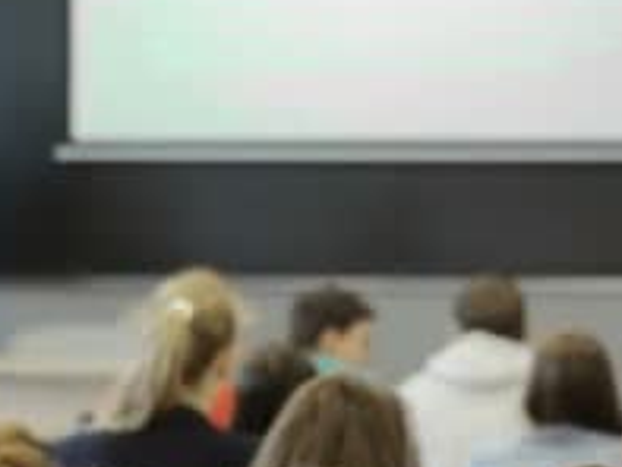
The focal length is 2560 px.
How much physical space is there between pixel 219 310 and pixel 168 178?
12.6ft

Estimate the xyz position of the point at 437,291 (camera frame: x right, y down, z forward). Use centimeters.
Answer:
(44, 20, 898)

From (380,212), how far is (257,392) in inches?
148

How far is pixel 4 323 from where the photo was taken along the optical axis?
9225mm

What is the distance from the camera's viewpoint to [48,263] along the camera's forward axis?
9.20 m

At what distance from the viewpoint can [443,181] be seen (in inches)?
352

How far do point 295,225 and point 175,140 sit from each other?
0.52m

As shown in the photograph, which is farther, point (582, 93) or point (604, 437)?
point (582, 93)

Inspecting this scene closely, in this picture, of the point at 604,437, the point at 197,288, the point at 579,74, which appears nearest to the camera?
the point at 604,437

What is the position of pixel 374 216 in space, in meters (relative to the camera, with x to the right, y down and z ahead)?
(0.22, -0.06, 9.00)

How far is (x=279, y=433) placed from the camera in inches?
160

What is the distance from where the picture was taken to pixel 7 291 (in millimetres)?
9233

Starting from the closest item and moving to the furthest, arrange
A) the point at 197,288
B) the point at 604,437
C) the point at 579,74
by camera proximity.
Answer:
the point at 604,437
the point at 197,288
the point at 579,74

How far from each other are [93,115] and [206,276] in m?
3.45

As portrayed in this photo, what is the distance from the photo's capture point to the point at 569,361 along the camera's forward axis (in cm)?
470

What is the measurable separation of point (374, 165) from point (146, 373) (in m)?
4.15

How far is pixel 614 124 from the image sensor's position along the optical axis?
28.8 feet

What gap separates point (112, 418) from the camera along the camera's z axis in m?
5.00

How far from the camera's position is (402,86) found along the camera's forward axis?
8901mm

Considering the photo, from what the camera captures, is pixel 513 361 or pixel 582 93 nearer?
pixel 513 361

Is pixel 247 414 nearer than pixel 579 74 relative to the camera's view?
Yes

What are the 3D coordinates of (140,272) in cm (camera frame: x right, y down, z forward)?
(-61, 14, 914)

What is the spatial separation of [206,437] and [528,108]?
4.19 m
